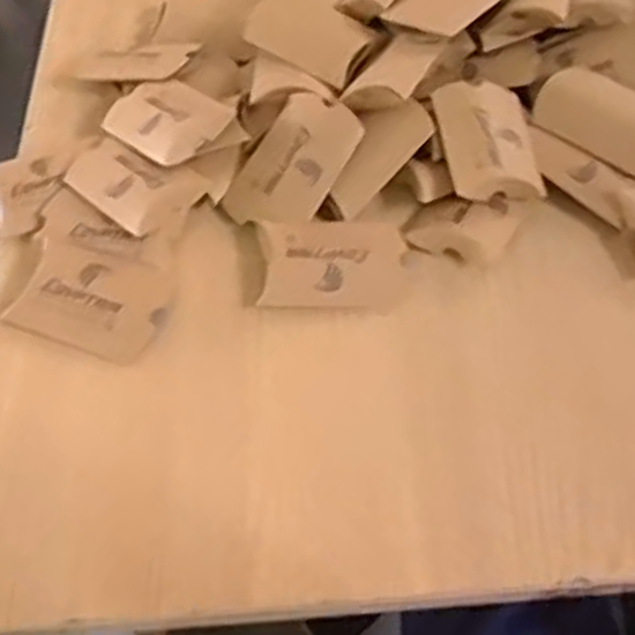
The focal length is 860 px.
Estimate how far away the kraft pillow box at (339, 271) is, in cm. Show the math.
Endpoints: (260, 249), (406, 249)
True size ≈ 8.6 cm
Size in the image = 406 - 260 = 146 px
Distance = focal length · true size / size in the image = 860 · 8.6 / 146 = 50.7 cm
